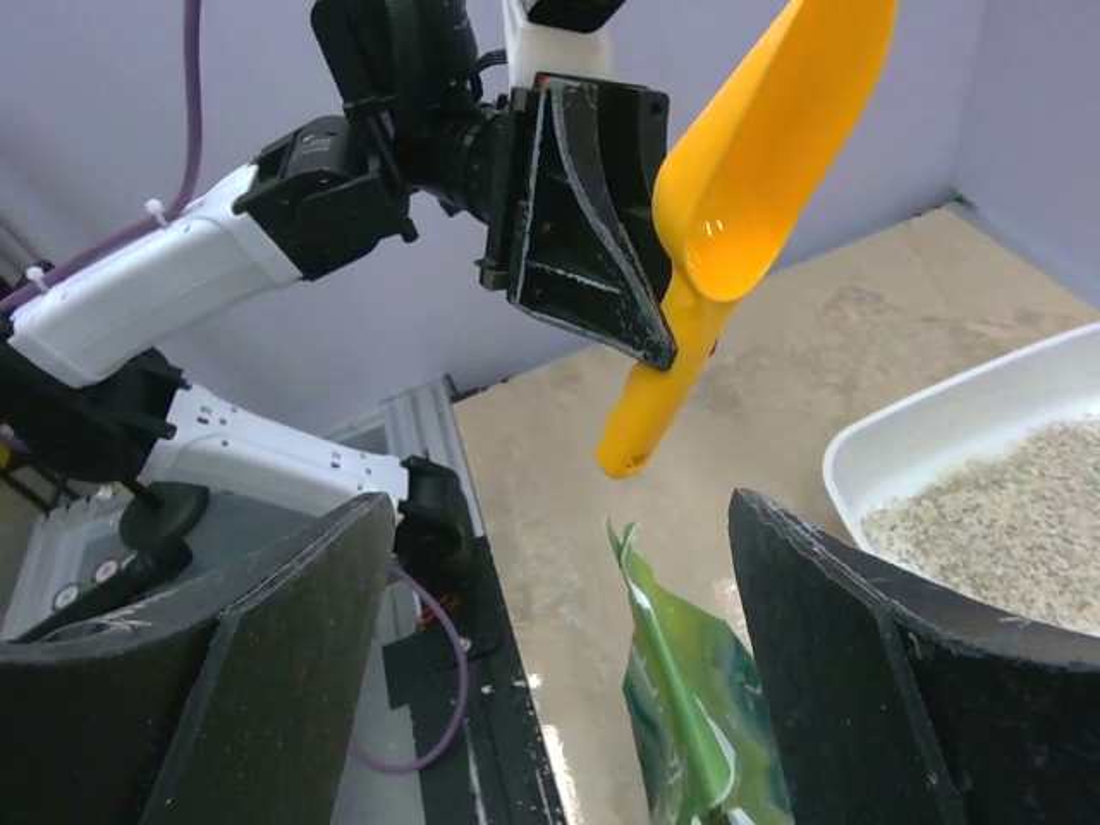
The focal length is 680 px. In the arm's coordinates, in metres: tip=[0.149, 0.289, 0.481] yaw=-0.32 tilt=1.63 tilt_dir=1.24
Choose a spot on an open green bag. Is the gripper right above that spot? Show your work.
Open green bag: pixel (688, 690)
Spot straight below the gripper: (678, 777)
Offset right in the picture ≈ 0.012 m
Offset up in the picture ≈ 0.022 m
Picture right, in the arm's axes = (cos(yaw), sin(yaw)) = (cos(-0.32), sin(-0.32)) = (0.949, -0.315)
Picture up, in the arm's axes = (-sin(yaw), cos(yaw)) = (0.315, 0.949)
Move = offset right * picture right + offset up * picture up = 0.012 * (0.949, -0.315) + 0.022 * (0.315, 0.949) = (0.018, 0.017) m
Goal = tip + move = (0.149, 0.289) + (0.018, 0.017) = (0.167, 0.306) m
Length of the move = sqrt(0.018^2 + 0.017^2) = 0.025 m
Lined up (within 0.02 m)? 0.025 >= 0.02, so no
